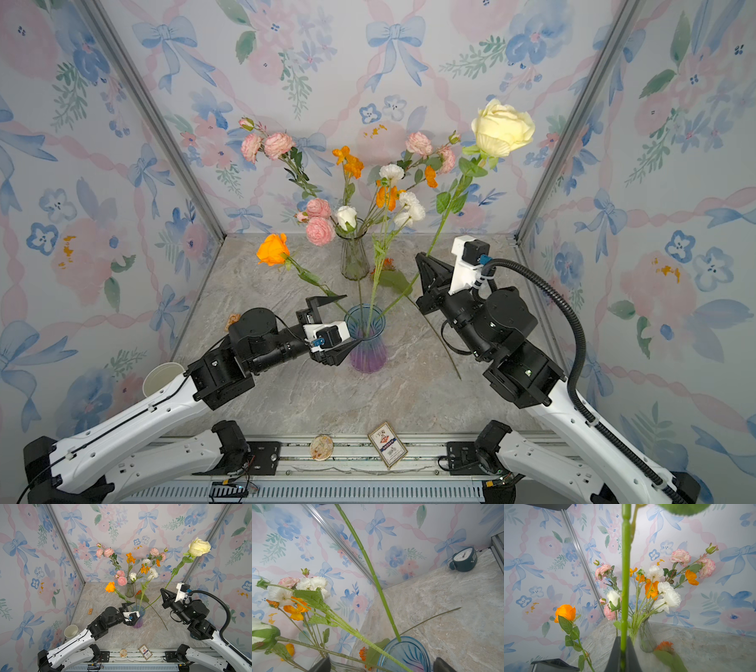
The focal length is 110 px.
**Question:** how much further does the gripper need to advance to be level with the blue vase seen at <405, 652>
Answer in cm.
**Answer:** 8.6 cm

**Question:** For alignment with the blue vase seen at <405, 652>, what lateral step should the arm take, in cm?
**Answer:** right: 4.6 cm

